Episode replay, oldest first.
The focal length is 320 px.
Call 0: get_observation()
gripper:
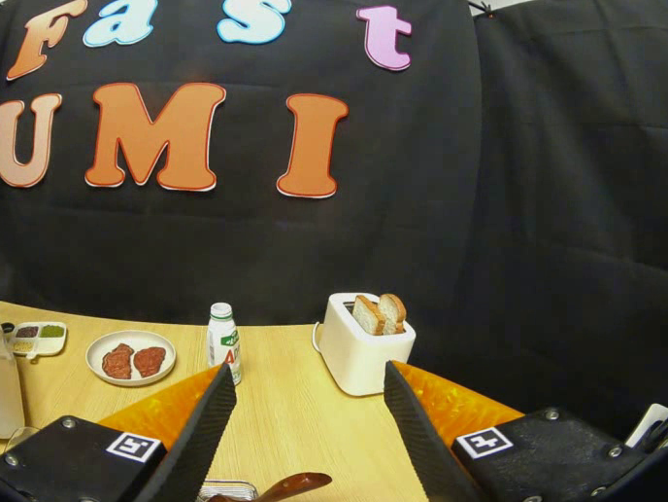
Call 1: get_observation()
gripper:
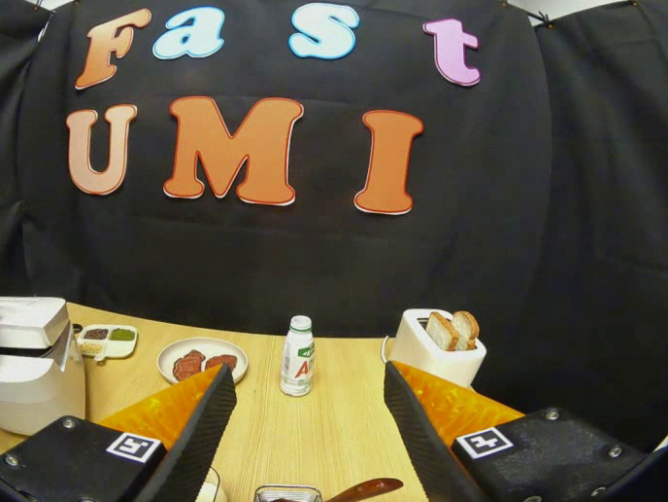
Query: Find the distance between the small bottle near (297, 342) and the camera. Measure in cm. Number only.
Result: 50.3
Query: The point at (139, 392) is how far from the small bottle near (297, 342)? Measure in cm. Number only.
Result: 34.0
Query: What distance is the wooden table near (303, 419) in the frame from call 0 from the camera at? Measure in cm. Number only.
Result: 44.6
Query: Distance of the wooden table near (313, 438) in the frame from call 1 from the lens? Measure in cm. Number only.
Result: 42.0
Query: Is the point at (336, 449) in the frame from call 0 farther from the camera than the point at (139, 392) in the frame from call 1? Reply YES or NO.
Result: NO
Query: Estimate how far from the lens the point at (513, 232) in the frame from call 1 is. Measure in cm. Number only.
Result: 84.5
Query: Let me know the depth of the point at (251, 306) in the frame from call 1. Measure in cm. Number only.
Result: 83.7
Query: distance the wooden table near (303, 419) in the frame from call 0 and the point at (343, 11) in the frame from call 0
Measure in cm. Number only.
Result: 113.8
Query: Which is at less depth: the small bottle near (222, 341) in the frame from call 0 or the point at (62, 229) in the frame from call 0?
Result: small bottle near (222, 341) in the frame from call 0
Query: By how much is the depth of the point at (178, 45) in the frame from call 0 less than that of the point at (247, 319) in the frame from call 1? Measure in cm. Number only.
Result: 29.2
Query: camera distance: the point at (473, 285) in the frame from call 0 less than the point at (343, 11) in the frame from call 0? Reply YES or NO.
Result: NO
